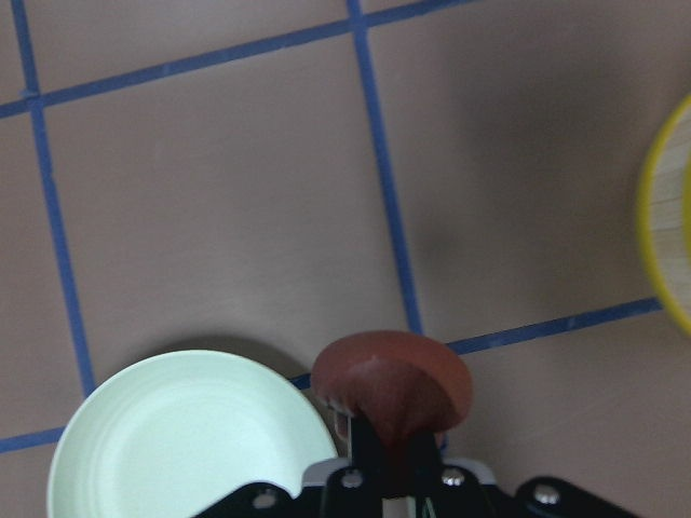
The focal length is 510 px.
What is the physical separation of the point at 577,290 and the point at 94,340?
0.358 m

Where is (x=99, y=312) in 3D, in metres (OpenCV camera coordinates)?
(-0.190, 0.040, 0.376)

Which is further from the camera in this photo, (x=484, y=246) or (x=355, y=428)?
(x=484, y=246)

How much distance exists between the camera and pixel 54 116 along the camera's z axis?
369 millimetres

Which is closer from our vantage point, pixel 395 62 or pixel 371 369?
pixel 371 369

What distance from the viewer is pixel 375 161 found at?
1.195 ft

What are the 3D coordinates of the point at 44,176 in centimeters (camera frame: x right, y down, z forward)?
(-22.9, -6.1, 37.2)

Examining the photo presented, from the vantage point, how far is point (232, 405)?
37.2 cm

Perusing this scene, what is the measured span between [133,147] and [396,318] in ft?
0.755

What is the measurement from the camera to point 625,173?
0.360 meters

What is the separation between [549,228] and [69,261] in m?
0.353

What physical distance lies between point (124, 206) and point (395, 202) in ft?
0.653

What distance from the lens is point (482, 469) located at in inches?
4.76

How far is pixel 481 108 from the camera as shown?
359 millimetres

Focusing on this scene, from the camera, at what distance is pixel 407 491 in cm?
12.5

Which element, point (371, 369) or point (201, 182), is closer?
point (371, 369)

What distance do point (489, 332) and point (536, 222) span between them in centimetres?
8.6

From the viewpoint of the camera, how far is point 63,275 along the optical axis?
1.233 feet

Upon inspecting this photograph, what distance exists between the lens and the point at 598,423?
370 mm

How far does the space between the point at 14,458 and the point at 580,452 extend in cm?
42.6

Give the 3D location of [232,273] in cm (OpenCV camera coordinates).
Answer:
(-9.0, 1.1, 37.2)
